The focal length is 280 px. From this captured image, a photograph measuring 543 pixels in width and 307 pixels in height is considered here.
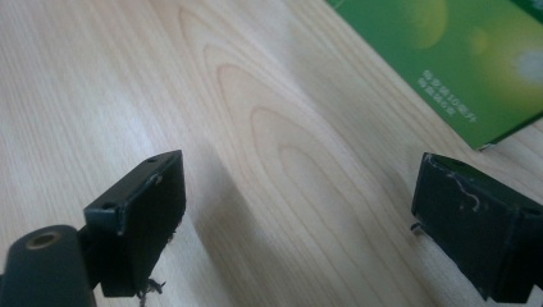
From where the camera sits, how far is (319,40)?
0.132m

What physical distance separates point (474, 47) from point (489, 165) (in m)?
0.047

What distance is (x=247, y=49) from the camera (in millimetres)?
135

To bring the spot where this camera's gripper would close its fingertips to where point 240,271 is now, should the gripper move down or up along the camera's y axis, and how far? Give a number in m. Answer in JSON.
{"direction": "down", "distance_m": 0.037}

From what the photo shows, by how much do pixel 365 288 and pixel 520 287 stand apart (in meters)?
0.045

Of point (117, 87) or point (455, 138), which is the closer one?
point (455, 138)

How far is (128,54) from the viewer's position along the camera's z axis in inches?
5.62

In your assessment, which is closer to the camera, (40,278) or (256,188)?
(40,278)

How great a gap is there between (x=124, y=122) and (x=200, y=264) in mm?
74

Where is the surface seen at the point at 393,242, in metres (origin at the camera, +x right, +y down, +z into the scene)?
(0.044, 0.032, 0.100)

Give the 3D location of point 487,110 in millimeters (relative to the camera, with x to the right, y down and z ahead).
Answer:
(72, -14, 91)

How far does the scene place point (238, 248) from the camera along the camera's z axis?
0.344ft

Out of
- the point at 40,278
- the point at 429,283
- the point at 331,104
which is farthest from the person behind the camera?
the point at 331,104

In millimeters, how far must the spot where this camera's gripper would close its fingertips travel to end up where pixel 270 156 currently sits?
11

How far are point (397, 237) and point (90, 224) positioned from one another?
9.5 cm

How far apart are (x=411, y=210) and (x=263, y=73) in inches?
3.34

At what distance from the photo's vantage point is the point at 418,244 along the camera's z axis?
9.9 cm

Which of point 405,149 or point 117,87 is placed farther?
point 117,87

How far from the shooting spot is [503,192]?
0.064m

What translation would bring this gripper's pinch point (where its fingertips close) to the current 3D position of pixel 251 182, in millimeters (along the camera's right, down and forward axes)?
(-17, 5, 1)

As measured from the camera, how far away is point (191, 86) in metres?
0.132

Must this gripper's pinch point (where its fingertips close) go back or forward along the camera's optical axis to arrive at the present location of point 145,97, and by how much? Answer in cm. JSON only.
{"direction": "forward", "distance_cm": 2.0}

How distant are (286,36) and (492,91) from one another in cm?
8.7

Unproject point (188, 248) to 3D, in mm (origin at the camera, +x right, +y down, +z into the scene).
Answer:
(-32, 37, 107)

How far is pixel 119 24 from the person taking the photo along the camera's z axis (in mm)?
150

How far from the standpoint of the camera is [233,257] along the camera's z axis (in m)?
0.104

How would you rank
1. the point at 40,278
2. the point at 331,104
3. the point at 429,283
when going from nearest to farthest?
the point at 40,278 < the point at 429,283 < the point at 331,104
